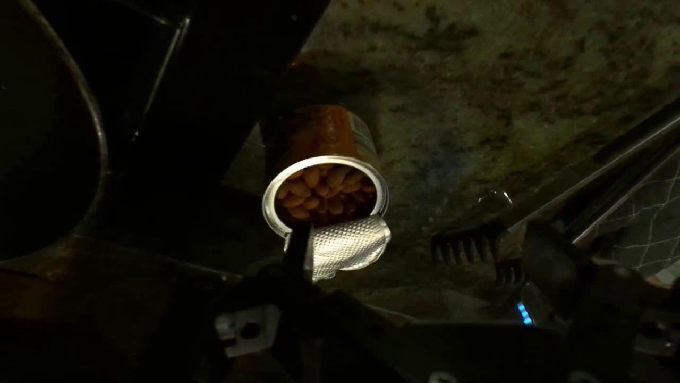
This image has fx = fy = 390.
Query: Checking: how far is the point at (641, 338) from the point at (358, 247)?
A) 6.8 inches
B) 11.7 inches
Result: A) 6.8 inches
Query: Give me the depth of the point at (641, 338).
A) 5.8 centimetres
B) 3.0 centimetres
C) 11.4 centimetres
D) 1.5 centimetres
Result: C) 11.4 centimetres
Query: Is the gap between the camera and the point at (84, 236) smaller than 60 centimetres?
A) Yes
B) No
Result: A) Yes
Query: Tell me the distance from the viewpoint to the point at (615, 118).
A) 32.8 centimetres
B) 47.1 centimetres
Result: A) 32.8 centimetres
